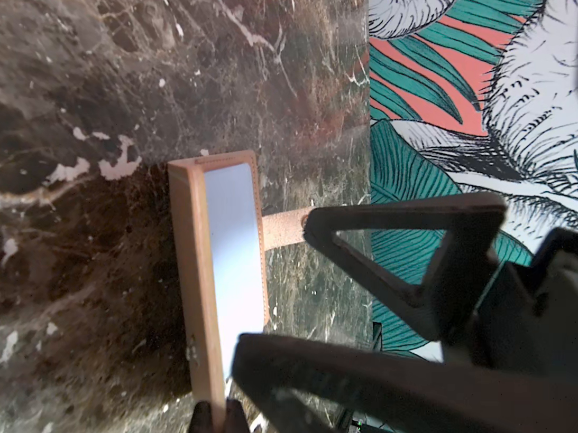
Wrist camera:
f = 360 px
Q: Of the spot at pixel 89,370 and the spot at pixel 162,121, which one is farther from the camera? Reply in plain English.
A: the spot at pixel 162,121
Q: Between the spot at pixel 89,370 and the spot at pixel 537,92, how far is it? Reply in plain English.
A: I get 71.5 centimetres.
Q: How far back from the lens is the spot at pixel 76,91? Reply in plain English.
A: It's about 10.5 centimetres away.
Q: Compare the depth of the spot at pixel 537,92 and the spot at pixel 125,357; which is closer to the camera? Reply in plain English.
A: The spot at pixel 125,357 is nearer.
